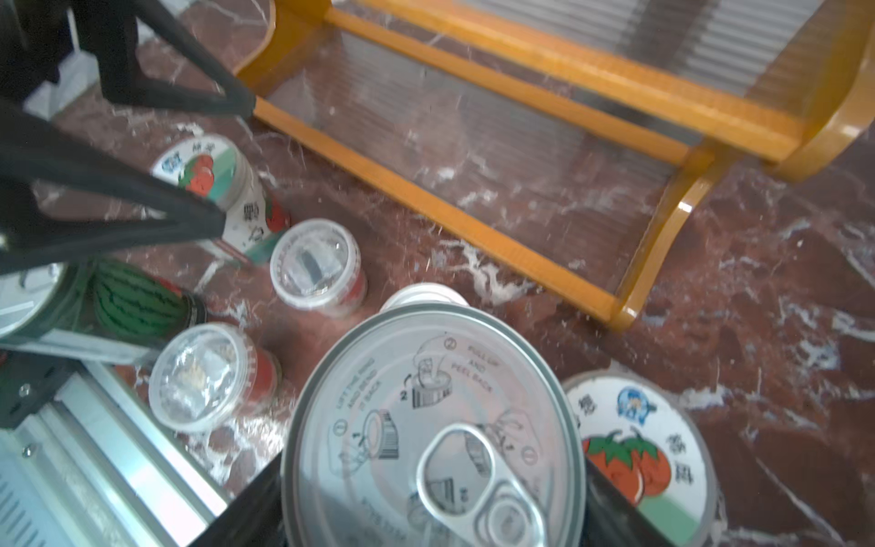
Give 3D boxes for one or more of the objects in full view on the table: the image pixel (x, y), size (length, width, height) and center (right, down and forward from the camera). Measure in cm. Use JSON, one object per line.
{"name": "small clear-lid plastic cup", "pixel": [209, 374], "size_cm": [6.8, 6.5, 6.6], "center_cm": [-16.4, 7.8, 23.8]}
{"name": "small clear-lid plastic cup", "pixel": [316, 265], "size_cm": [6.9, 6.7, 6.6], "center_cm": [-9.5, 0.3, 26.5]}

